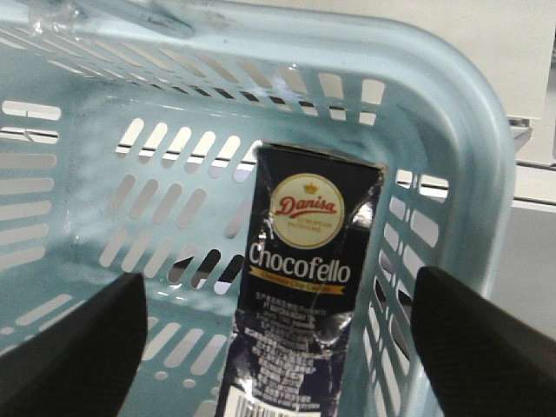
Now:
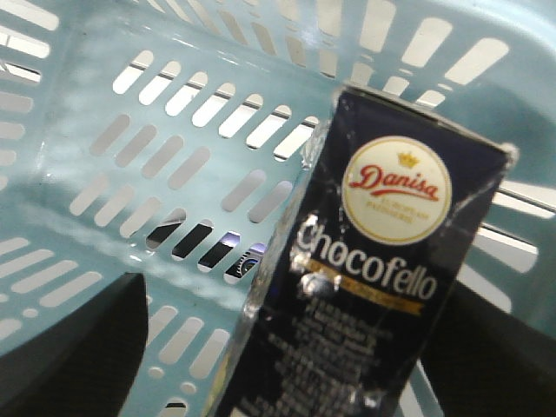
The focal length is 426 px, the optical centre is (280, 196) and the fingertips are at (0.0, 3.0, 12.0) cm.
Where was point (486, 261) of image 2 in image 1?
[416, 240]
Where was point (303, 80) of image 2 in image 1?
[269, 116]
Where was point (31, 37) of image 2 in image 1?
[43, 130]
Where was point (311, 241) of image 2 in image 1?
[258, 257]
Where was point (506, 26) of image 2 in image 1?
[370, 73]
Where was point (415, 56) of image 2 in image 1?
[335, 93]
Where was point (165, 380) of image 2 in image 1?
[197, 387]
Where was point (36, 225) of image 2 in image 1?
[76, 281]
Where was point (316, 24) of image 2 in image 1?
[254, 83]
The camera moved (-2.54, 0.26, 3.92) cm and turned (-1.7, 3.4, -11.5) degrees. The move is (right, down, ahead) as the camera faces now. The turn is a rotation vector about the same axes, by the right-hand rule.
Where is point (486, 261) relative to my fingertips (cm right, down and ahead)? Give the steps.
Match in image 1: (416, 240)
Lens distortion: small
Corrected for the turn = (416, 240) rotated by (1.7, -3.4, 11.5) degrees = (378, 250)
Parallax in x = 378 - 486 = -108 px
Pixels from centre = 378 - 280 = 98 px
Depth = (focal length * move right - pixels from centre * move ahead) / parallax = (426 * (-2.54) - 98 * 3.92) / (-108) = (-1082.04 - 384.16) / (-108) = -1466.2 / (-108) = 13.6 cm
Right of the camera = (x - centre x) * depth / focal length = (486 - 280) * 13.6 / 426 = 6.6 cm
Down from the camera = (y - centre y) * depth / focal length = (261 - 196) * 13.6 / 426 = 2.1 cm
Offset = (right, down, depth) - fingertips = (6.6, 2.1, 13.6) - (0.0, 3.0, 12.0) = (6.6, -0.9, 1.6) cm
Between the fingers? no
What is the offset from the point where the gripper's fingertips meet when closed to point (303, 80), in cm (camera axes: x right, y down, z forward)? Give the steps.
Match in image 1: (269, 116)
Lens distortion: small
Corrected for the turn = (269, 116) rotated by (1.7, -3.4, 11.5) degrees = (261, 100)
Parallax in x = 261 - 303 = -42 px
Pixels from centre = 261 - 280 = -19 px
Depth = (focal length * move right - pixels from centre * move ahead) / parallax = (426 * (-2.54) - (-19) * 3.92) / (-42) = (-1082.04 - (-74.48)) / (-42) = -1007.56 / (-42) = 24.0 cm
Right of the camera = (x - centre x) * depth / focal length = (303 - 280) * 24.0 / 426 = 1.3 cm
Down from the camera = (y - centre y) * depth / focal length = (80 - 196) * 24.0 / 426 = -6.5 cm
Offset = (right, down, depth) - fingertips = (1.3, -6.5, 24.0) - (0.0, 3.0, 12.0) = (1.3, -9.5, 12.0) cm
Between the fingers? no
